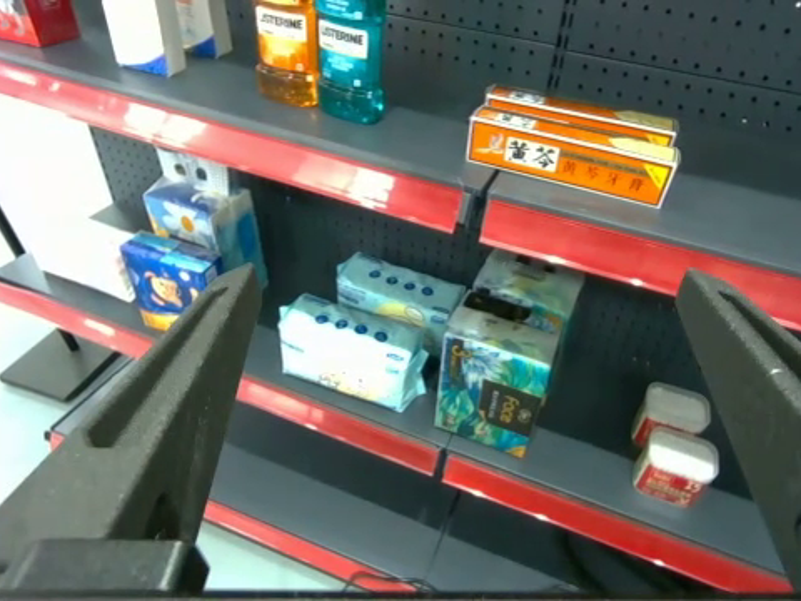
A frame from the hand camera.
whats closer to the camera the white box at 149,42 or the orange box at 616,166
the orange box
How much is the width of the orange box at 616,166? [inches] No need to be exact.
about 2 in
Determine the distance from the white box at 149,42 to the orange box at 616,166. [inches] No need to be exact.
about 20 in
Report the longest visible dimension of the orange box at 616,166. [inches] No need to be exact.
about 7 in
